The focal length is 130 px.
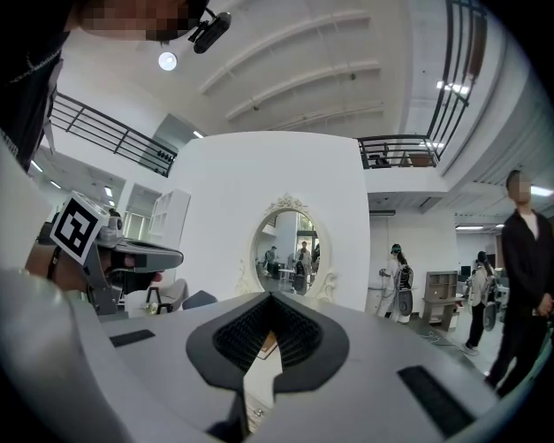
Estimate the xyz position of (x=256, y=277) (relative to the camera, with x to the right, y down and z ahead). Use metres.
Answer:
(-0.134, 0.369, 0.834)

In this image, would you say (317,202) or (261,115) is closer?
(317,202)

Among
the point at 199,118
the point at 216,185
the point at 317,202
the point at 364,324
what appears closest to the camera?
the point at 364,324

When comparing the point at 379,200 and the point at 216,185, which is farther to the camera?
the point at 379,200

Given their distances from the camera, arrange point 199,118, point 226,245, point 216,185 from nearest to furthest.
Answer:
1. point 226,245
2. point 216,185
3. point 199,118

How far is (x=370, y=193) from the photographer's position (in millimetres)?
1862

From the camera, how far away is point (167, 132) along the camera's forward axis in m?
3.08

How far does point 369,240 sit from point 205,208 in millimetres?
1454

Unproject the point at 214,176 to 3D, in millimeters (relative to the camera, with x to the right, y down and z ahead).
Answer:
(-722, -526, 1411)

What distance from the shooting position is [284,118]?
4.00 metres

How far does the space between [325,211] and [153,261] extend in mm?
750

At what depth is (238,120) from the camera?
159.78 inches

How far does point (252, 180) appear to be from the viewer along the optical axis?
1.07m

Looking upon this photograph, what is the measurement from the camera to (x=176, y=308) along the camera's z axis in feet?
3.17

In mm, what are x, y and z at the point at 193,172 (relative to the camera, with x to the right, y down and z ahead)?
(-1302, -768, 1804)

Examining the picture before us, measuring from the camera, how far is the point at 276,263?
82.2 cm

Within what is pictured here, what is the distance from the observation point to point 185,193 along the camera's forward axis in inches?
61.42

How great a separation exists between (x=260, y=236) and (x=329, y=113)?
187.09 inches

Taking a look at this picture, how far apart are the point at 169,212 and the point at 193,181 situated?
58.0cm

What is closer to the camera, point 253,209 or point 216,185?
point 253,209

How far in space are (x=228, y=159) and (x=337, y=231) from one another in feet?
4.38

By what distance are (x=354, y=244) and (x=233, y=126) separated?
5.60m

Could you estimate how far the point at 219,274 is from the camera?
98.5 cm
